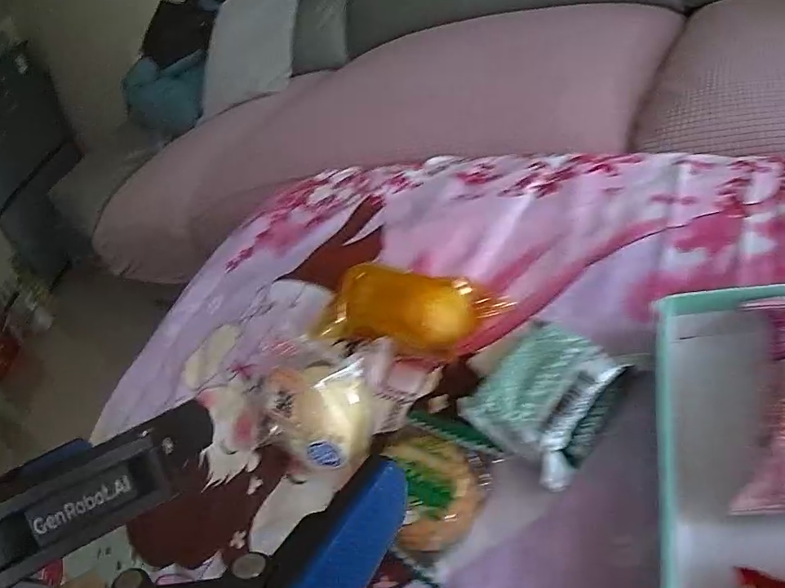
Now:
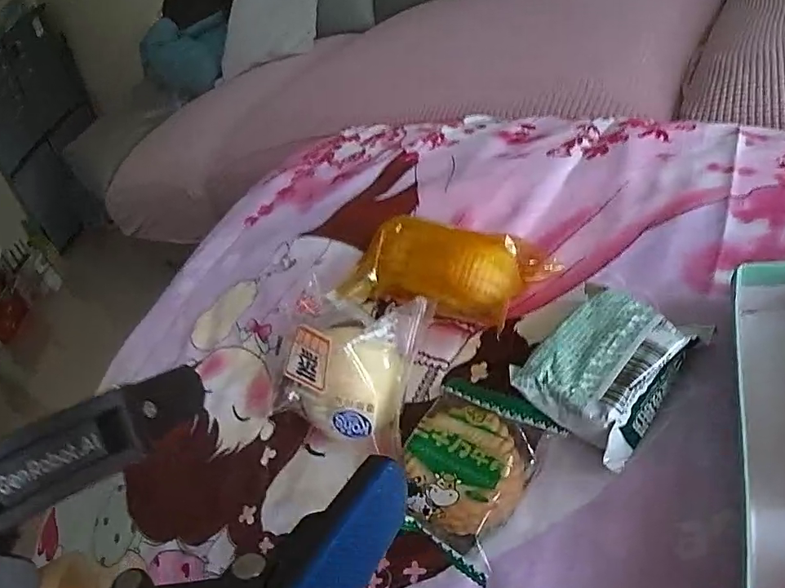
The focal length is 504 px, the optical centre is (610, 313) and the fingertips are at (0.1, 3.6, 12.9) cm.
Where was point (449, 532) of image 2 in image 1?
[412, 548]
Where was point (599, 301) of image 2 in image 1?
[539, 336]
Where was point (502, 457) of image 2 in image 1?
[455, 480]
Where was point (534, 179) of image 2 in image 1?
[488, 219]
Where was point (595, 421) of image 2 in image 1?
[534, 446]
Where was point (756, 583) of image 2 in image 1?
out of view
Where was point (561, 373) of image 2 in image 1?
[504, 403]
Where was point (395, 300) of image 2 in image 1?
[363, 340]
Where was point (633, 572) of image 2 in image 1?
[575, 583]
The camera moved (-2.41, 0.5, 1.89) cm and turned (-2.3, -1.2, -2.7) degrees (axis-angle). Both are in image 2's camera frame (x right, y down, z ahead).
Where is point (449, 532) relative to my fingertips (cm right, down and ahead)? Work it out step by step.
In image 1: (412, 548)
Lens distortion: too large to triangulate
Depth ≈ 17.5 cm
Right of the camera ≈ -6.3 cm
Down from the camera ≈ 8.5 cm
Offset = (right, down, depth) − fingertips = (-6.3, 8.5, 17.5) − (0.1, 3.6, 12.9) = (-6.4, 4.9, 4.6) cm
Would the fingertips close on that exact spot? no
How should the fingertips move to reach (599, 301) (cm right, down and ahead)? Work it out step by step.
In image 1: (539, 336)
Lens distortion: small
Without the rotation = (539, 336) rotated by (2.3, 1.2, 2.7) degrees = (549, 313)
Parallax in x = 549 − 599 = -50 px
Pixels from centre = 549 − 610 = -61 px
Depth = (focal length × move right − pixels from centre × move ahead) / parallax = (504 × (-2.41) − (-61) × 1.89) / (-50) = (-1214.64 − (-115.29)) / (-50) = -1099.35 / (-50) = 22.0 cm
Right of the camera = (x − centre x) × depth / focal length = (599 − 610) × 22.0 / 504 = -0.5 cm
Down from the camera = (y − centre y) × depth / focal length = (301 − 313) × 22.0 / 504 = -0.5 cm
Offset = (right, down, depth) − fingertips = (-0.5, -0.5, 22.0) − (0.1, 3.6, 12.9) = (-0.6, -4.1, 9.1) cm
Would the fingertips close on that exact spot? no
